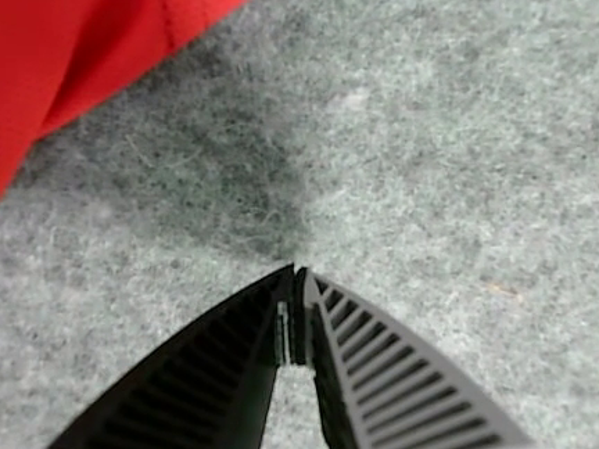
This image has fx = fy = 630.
So how far away from us is the spot at x=201, y=182 in this picture?
=> 11.8 cm
Using depth, how far is the spot at x=201, y=182 from the spot at x=33, y=214?
=> 3.2 cm
How much distance separates the camera from the spot at x=558, y=441?
=> 14.0 cm
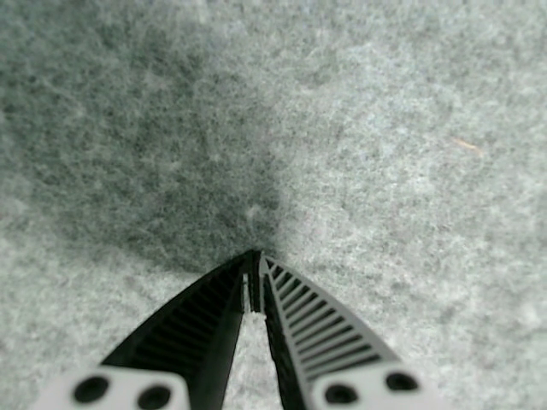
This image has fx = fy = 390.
So how far away from us is the spot at x=364, y=335 in this picture?
=> 8.8 cm
Using depth, how far is the spot at x=91, y=229 from the spot at x=412, y=348?
=> 12.0 cm
How much distance separates the camera from the spot at x=412, y=348?
=> 14.2 cm
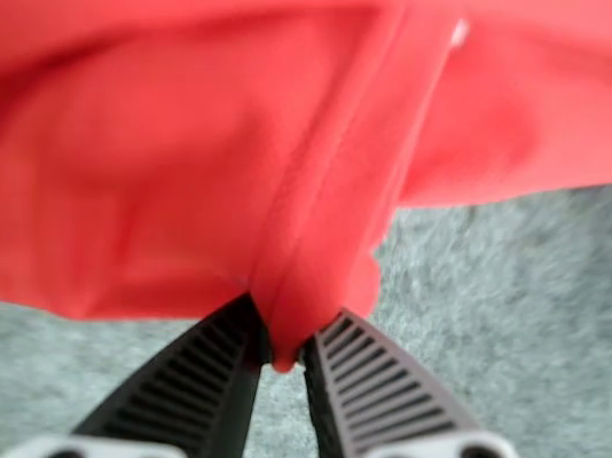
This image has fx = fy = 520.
So how far away from us is the spot at x=500, y=269 in this picture?
=> 18.3 cm
Using depth, how far is the spot at x=500, y=269 from the spot at x=495, y=342?
=> 2.7 cm
How much distance separates the camera from the spot at x=523, y=295?
=> 18.5 cm
